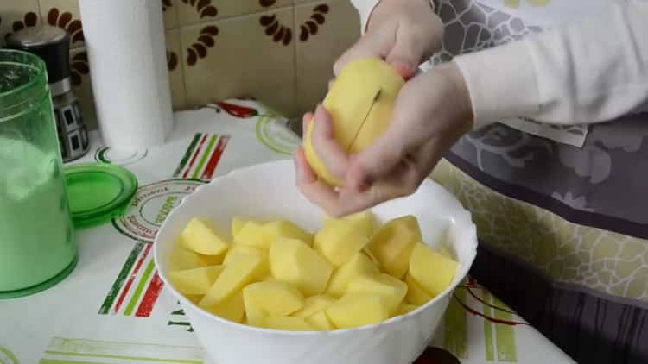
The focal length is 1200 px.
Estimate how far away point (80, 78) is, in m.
1.452
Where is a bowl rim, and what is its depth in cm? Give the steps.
Location: (295, 333)
Edge pixels: (153, 258), (456, 286)
Size in pixels = √((456 - 153)² + (286 - 258)²) = 304 px
True size ≈ 25.2 cm
Distance from the camera = focal length · true size / size in pixels = 1200 · 25.2 / 304 = 99.5 cm
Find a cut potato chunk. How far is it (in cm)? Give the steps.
Location: (234, 279)
Edge pixels: (199, 304), (262, 259)
Size in pixels = √((262 - 199)² + (304 - 259)²) = 77 px
True size ≈ 6.8 cm
Distance from the camera = focal length · true size / size in pixels = 1200 · 6.8 / 77 = 106.0 cm
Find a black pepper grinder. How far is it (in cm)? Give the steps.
Location: (58, 84)
Edge pixels: (35, 27), (80, 156)
Size in pixels = √((80 - 35)² + (156 - 27)²) = 137 px
True size ≈ 15.5 cm
Distance from the camera = focal length · true size / size in pixels = 1200 · 15.5 / 137 = 135.8 cm
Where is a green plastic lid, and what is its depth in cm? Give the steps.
Location: (98, 191)
Edge pixels: (69, 201), (136, 178)
Size in pixels = √((136 - 69)² + (201 - 178)²) = 71 px
True size ≈ 7.8 cm
Distance from the camera = focal length · true size / size in pixels = 1200 · 7.8 / 71 = 131.8 cm
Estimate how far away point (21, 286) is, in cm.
115.3
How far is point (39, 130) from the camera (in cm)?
116.1
